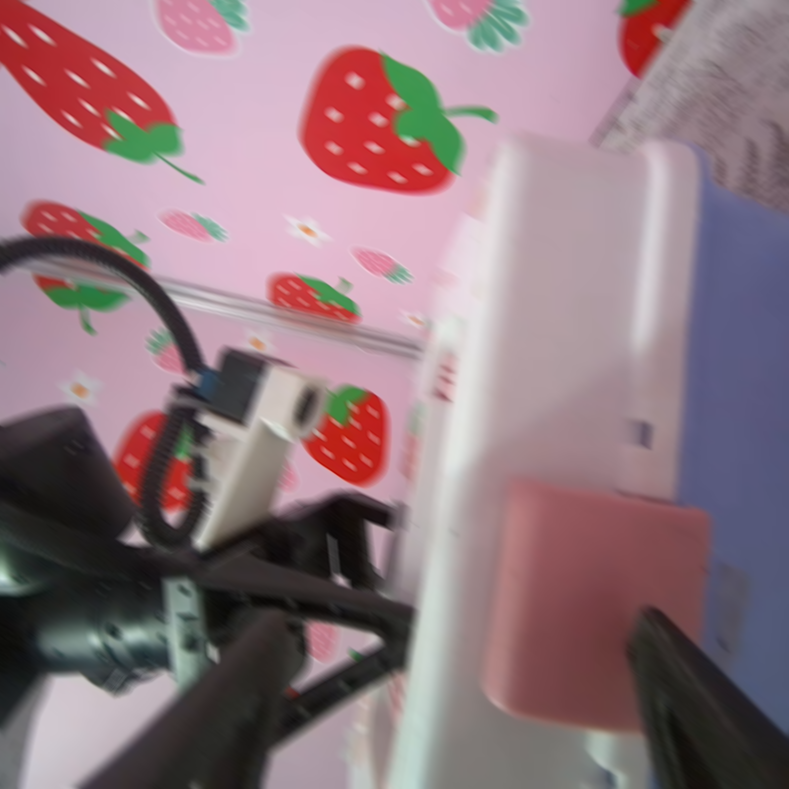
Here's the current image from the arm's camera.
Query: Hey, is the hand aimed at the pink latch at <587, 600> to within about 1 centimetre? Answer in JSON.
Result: {"result": false}
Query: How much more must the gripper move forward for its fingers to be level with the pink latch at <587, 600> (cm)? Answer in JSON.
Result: {"result_cm": 0.9}
